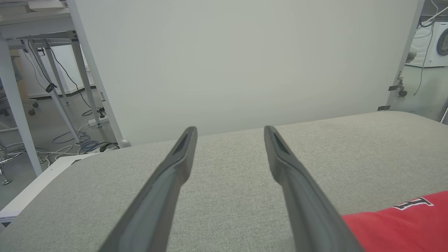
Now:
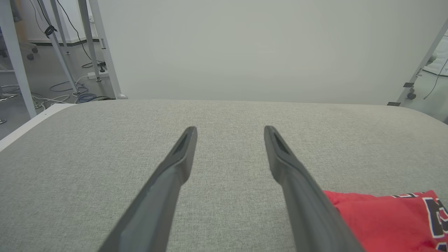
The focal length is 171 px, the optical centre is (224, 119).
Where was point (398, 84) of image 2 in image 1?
[382, 87]
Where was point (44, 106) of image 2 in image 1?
[49, 160]
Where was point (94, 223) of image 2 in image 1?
out of view
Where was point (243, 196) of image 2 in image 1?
[249, 231]
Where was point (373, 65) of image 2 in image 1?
[354, 77]
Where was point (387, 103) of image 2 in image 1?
[377, 109]
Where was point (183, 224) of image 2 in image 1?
out of view
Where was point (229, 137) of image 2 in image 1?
[229, 172]
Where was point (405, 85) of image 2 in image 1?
[390, 89]
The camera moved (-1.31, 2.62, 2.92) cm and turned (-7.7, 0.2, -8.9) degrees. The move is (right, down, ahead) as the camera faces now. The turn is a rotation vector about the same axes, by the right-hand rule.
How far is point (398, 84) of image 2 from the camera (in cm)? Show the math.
In image 1: (382, 87)
Lens distortion: too large to triangulate
Depth ≈ 67.7 cm
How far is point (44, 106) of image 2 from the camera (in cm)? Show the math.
In image 1: (49, 160)
Lens distortion: too large to triangulate
Depth ≈ 106.6 cm
